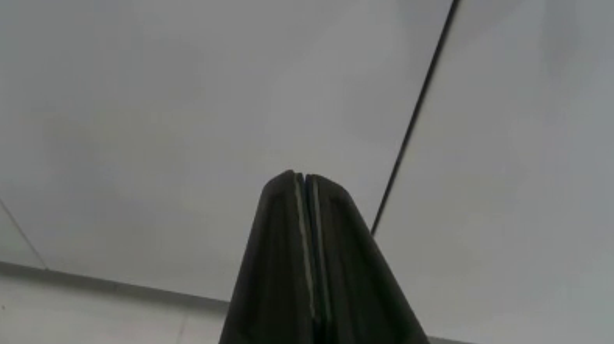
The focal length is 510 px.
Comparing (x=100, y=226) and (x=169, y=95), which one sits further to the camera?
(x=100, y=226)

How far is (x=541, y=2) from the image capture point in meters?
0.297

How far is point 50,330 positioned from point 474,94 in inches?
26.06

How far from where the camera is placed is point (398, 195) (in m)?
0.465

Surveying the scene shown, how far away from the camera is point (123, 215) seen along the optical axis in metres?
0.544

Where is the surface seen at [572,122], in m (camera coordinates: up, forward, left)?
(0.034, 0.370, -0.183)

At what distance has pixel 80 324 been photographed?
70.9 cm

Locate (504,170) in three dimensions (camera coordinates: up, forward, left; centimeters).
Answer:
(0.0, 42.1, -15.6)

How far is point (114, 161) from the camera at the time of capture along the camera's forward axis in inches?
18.02

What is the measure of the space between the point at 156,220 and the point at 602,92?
16.60 inches

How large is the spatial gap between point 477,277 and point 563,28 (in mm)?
345

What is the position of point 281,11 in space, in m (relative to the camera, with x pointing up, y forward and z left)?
(0.097, 0.315, 0.017)

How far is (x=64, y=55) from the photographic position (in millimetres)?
354

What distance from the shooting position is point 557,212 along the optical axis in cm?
46.3

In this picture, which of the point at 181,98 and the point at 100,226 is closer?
the point at 181,98

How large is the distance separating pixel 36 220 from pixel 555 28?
21.54 inches

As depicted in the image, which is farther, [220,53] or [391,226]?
[391,226]

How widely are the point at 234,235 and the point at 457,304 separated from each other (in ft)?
0.976

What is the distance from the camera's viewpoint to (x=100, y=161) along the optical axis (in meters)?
0.459

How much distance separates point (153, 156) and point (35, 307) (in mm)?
439

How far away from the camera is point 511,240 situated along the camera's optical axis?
1.675 feet
